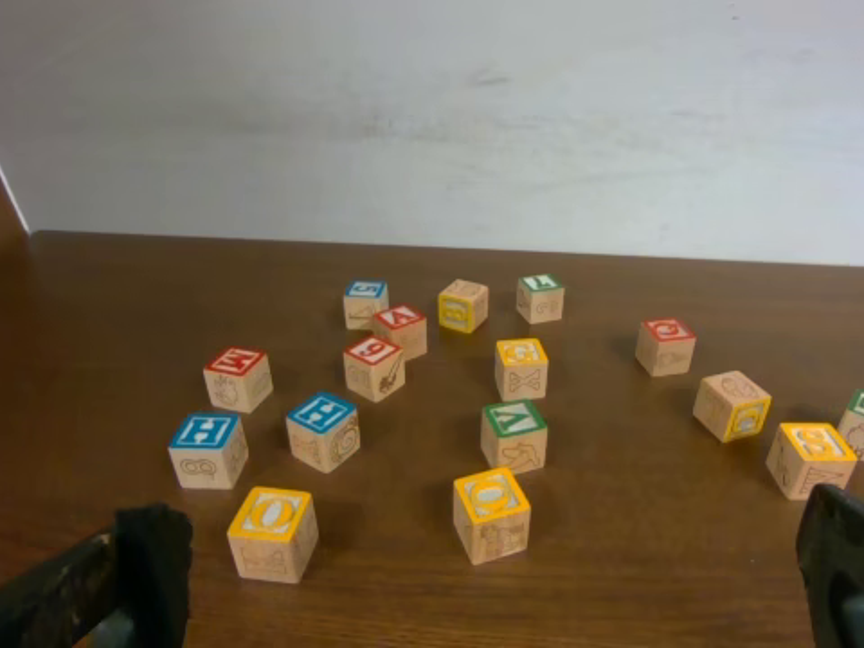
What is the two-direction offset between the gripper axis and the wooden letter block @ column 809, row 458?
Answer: Right 18.1 cm, down 13.0 cm
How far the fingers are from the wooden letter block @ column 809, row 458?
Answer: Approximately 28.7 cm
